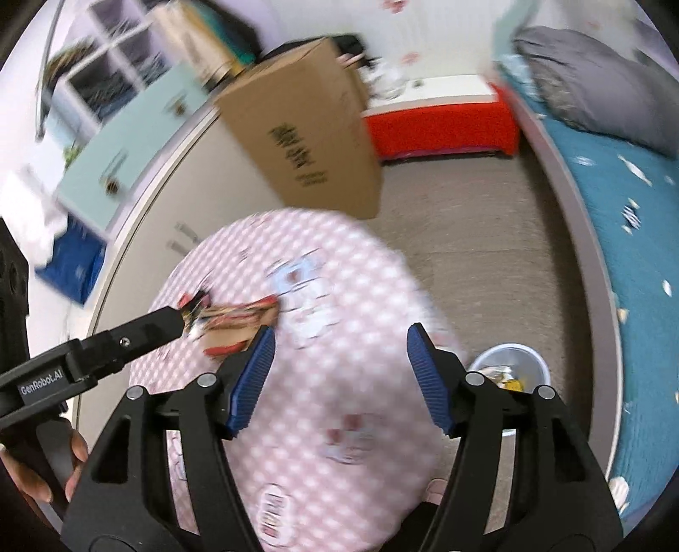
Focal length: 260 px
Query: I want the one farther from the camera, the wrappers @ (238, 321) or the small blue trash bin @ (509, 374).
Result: The small blue trash bin.
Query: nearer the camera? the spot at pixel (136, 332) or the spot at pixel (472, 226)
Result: The spot at pixel (136, 332).
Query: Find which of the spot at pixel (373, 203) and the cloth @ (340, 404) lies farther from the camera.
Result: The spot at pixel (373, 203).
